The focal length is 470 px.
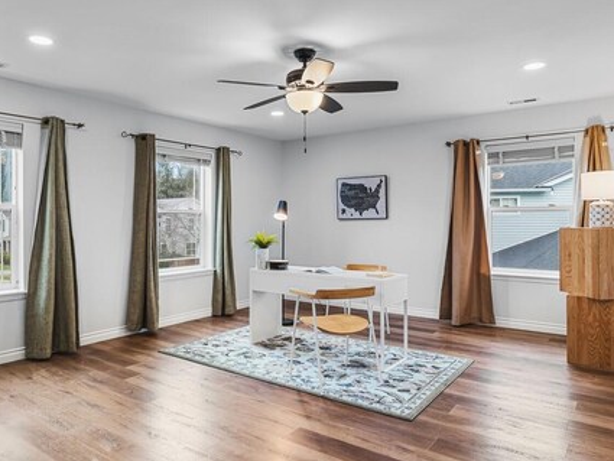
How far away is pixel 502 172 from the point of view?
5.73 meters

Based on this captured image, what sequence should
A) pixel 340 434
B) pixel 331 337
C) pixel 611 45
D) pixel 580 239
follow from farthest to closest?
pixel 331 337 > pixel 580 239 > pixel 611 45 > pixel 340 434

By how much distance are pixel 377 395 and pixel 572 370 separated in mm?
1831

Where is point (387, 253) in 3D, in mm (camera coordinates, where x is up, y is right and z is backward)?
(-305, 1070, -6424)

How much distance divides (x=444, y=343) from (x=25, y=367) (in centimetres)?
392

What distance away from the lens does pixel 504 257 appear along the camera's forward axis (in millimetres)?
5749

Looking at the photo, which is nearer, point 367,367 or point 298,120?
point 367,367

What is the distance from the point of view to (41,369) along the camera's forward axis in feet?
12.7

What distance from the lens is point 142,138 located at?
5.06 metres

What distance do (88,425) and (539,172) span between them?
5.16 meters

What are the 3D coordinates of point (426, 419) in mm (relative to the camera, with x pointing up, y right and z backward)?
(-1186, 743, -3055)

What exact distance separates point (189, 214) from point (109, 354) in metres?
2.18

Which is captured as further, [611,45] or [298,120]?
[298,120]

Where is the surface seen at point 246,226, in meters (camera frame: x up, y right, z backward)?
(0.07, -0.88, -6.66)

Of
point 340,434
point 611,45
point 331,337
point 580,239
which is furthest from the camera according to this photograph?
point 331,337

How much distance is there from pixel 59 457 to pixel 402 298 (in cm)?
283

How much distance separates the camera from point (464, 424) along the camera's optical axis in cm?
302

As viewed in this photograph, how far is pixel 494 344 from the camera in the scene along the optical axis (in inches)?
192

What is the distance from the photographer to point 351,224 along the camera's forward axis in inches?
265

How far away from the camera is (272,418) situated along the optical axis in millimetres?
3021

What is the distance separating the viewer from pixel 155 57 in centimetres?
350

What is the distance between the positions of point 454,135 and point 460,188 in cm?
70

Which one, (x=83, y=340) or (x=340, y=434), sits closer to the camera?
(x=340, y=434)
